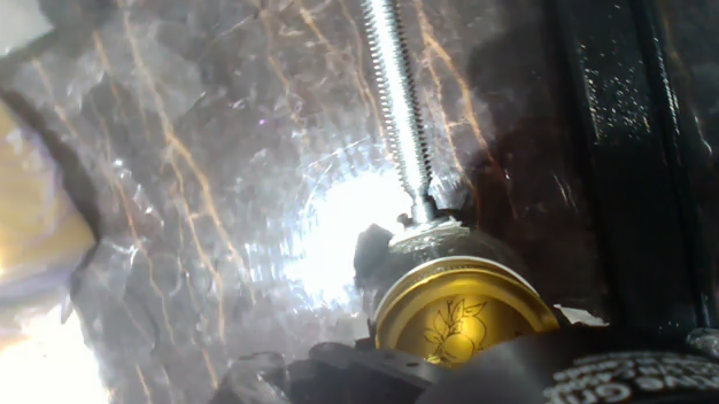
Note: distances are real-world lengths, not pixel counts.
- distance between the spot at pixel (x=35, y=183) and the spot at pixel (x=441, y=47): 21.2 cm
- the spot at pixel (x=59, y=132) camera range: 29.1 cm
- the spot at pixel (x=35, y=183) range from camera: 25.8 cm
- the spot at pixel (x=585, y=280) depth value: 26.3 cm
